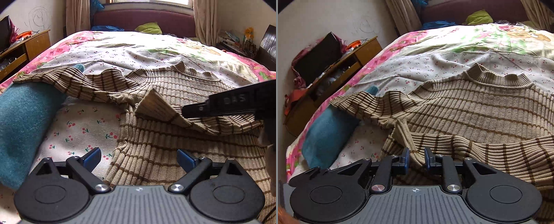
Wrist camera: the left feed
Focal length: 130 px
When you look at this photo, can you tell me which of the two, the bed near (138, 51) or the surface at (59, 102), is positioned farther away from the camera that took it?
The bed near (138, 51).
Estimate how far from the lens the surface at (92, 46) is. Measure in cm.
Around 49.2 centimeters.
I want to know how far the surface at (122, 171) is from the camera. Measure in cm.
Around 14.9 centimeters.
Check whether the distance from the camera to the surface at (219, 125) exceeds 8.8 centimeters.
Yes.
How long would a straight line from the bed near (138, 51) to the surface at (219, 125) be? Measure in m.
Around 0.432 meters.
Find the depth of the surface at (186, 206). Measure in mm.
Around 44 millimeters.
